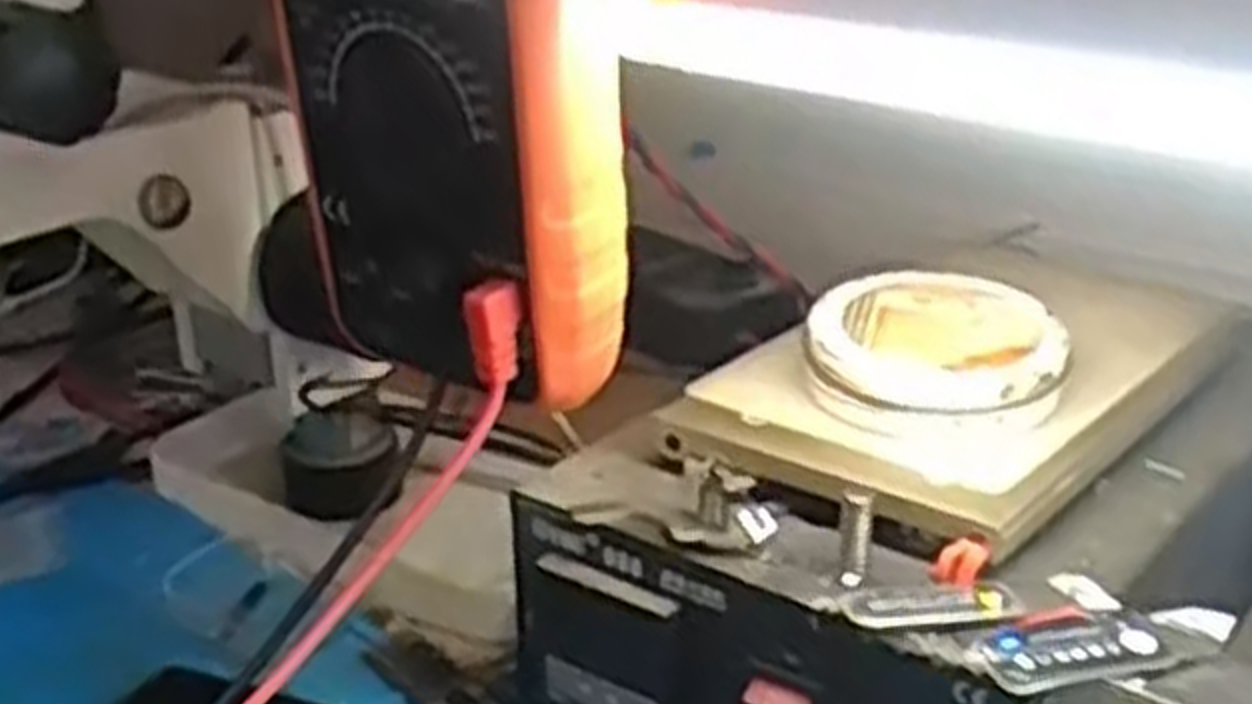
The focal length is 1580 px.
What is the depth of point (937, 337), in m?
0.452
